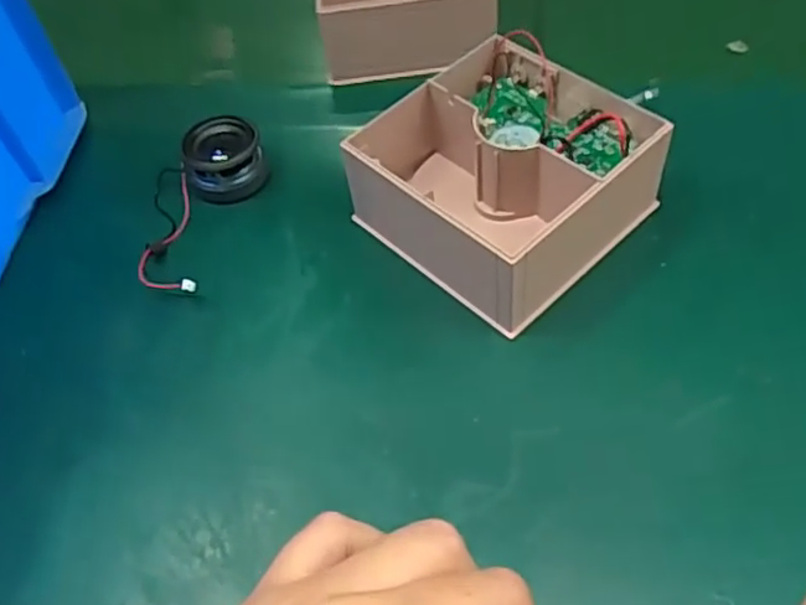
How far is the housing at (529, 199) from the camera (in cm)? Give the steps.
Edge pixels: (407, 262), (600, 85)
Physical size ≈ 11.7 cm
Size in pixels = √((600 − 407)² + (262 − 85)²) = 262 px
Focal length ≈ 750 px
Distance from the camera = focal length × physical size ÷ size in pixels = 750 × 11.7 ÷ 262 = 33.5 cm
